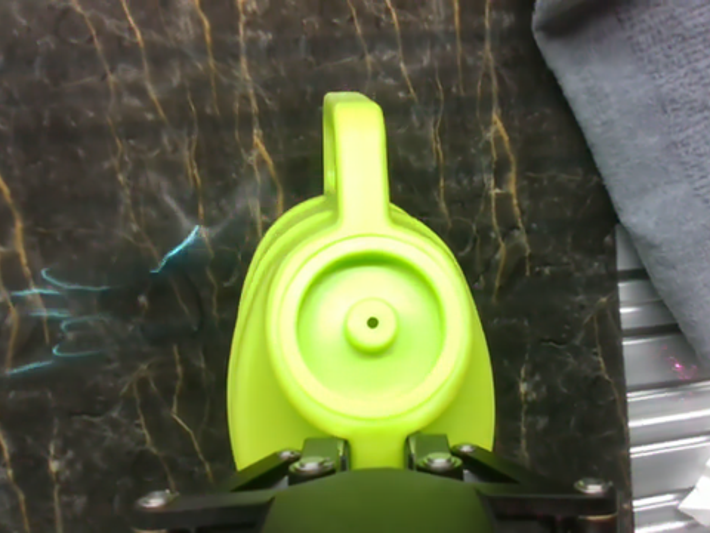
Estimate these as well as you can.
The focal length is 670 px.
Input: What's the as-the-crow-flies distance from the surface at 207,120 to the surface at 6,295? Give it in centimeters. Round it. Number only.
Output: 15
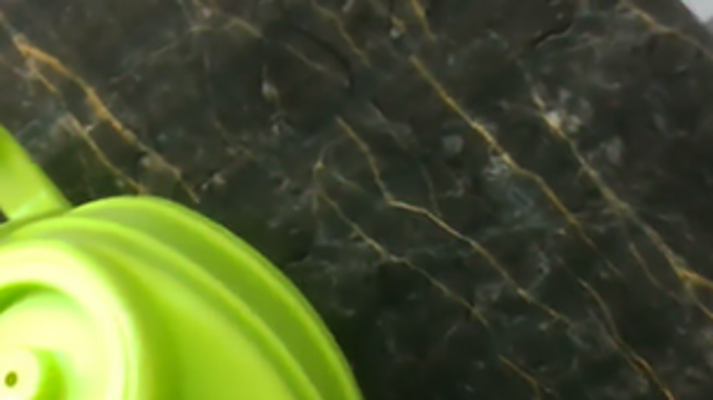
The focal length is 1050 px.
Input: What's the as-the-crow-flies distance from the surface at 209,113 to the surface at 697,356? Give it in centimeters. Round it. Number only.
Output: 23
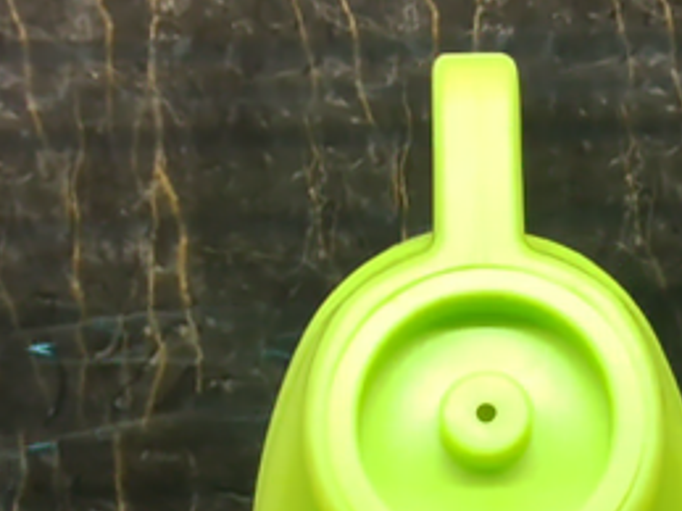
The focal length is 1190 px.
Input: What's the as-the-crow-flies distance from the surface at 367,22 to the surface at 219,64? Give it in centimeters. Round it. Number only.
Output: 7
